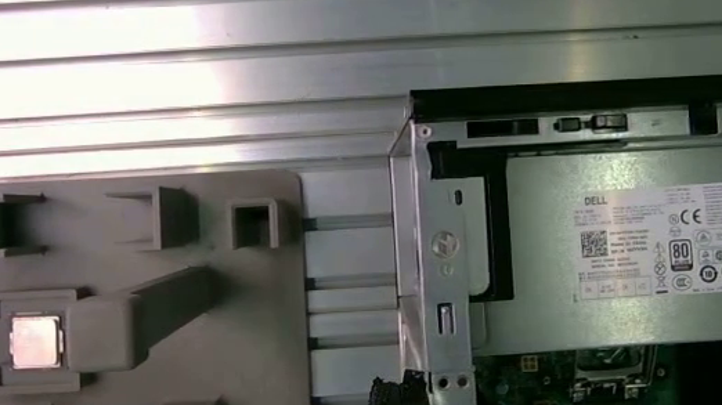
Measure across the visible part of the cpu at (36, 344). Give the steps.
Actual span ≈ 3.4 cm
Edges: (36, 315), (36, 368)
Apparent span = 368 - 315 = 53 px
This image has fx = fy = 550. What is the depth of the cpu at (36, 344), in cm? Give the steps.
Distance from the camera = focal length × actual span / apparent span = 550 × 3.4 / 53 = 35.3 cm
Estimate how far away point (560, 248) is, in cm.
21.2
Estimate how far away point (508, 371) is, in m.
0.348
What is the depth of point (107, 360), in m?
0.221
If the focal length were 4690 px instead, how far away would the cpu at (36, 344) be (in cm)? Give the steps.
Distance from the camera = focal length × actual span / apparent span = 4690 × 3.4 / 53 = 300.9 cm
